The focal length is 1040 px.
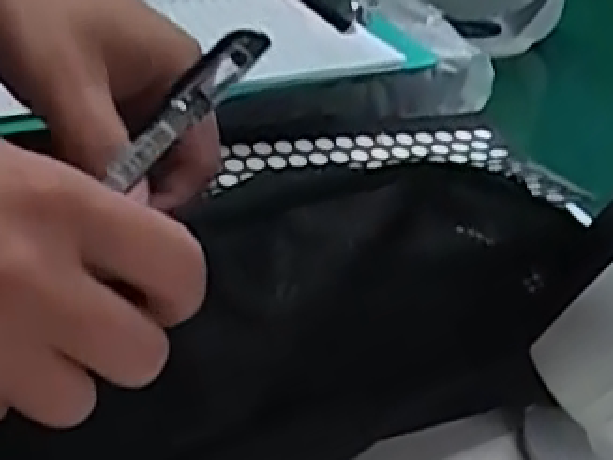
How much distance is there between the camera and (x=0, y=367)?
0.818 ft

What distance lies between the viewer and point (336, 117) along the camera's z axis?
0.582m

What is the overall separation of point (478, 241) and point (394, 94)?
8.61 inches

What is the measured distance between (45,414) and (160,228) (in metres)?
0.058

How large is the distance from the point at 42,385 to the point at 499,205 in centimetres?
19.0

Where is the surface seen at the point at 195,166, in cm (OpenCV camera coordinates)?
(-4.1, -2.3, 38.0)

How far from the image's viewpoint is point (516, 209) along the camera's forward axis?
0.387 metres

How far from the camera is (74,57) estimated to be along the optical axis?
1.083 ft

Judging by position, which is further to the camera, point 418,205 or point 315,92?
point 315,92

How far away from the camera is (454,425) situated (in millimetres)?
397

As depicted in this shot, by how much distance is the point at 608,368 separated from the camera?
322 mm

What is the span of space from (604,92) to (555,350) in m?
0.483

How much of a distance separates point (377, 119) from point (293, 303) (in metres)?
0.271

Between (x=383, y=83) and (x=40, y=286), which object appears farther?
(x=383, y=83)

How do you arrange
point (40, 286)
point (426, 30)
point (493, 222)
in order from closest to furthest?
point (40, 286) < point (493, 222) < point (426, 30)

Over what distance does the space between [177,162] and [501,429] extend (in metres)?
0.160

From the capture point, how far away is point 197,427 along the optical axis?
0.325 meters

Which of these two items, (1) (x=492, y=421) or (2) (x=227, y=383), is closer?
(2) (x=227, y=383)

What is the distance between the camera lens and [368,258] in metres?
0.349

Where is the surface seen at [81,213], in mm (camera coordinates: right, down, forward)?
(-56, -4, 255)

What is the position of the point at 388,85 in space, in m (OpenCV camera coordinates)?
(0.044, -0.078, 0.577)

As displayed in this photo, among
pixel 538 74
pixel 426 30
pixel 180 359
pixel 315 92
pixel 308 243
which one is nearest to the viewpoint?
pixel 180 359

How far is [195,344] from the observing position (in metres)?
0.311
